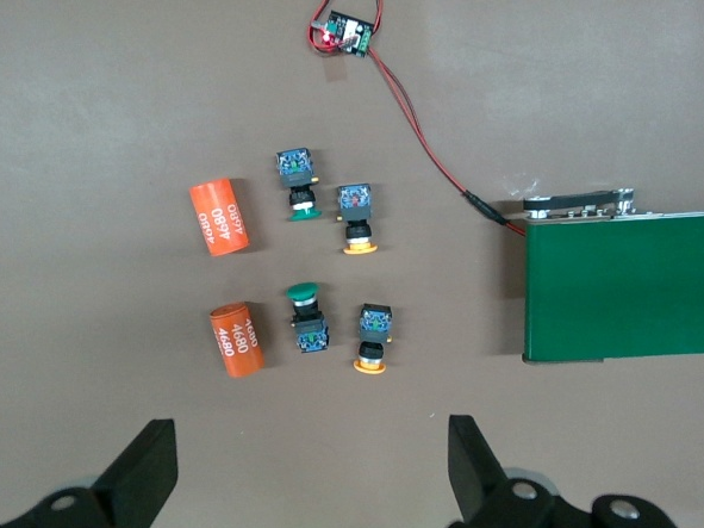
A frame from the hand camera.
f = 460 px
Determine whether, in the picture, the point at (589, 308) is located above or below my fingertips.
In the picture, the point at (589, 308) is above the fingertips.
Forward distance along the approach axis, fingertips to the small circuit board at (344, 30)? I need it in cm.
Around 34.9 centimeters to go.
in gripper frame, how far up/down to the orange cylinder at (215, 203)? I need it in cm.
Go 8.7 centimeters up.
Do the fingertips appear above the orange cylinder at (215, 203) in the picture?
No.
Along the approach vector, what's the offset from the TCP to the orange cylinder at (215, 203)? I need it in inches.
13.8 inches forward.
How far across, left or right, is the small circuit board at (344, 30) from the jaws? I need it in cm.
Probably 1.0 centimeters right.
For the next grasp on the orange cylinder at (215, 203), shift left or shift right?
It's left for the orange cylinder at (215, 203).
